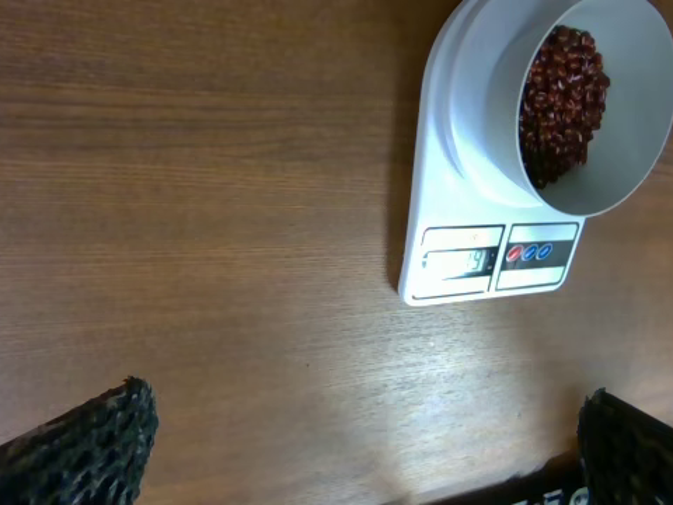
Align with the scale at (x=491, y=240): left or right?
right

How far forward of the tool tip is the scale at (x=491, y=240), along the tool axis in mm?
229

